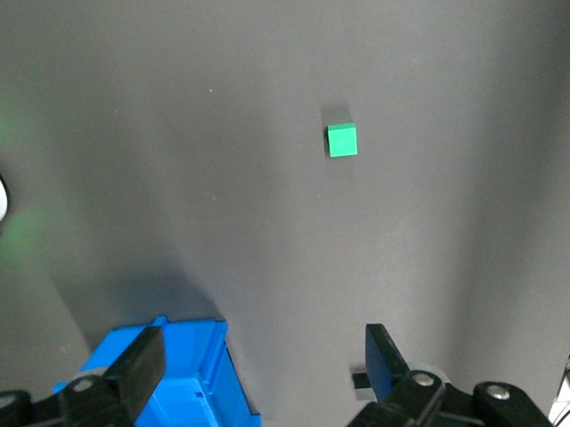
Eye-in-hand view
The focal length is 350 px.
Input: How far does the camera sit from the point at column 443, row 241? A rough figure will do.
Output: 21 inches
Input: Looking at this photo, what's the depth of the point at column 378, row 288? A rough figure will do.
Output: 23 inches
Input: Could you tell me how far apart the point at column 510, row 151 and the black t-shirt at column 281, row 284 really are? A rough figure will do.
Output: black t-shirt not found
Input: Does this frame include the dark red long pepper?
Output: no
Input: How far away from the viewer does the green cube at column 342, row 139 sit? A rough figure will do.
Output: 18 inches
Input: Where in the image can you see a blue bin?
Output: column 192, row 378
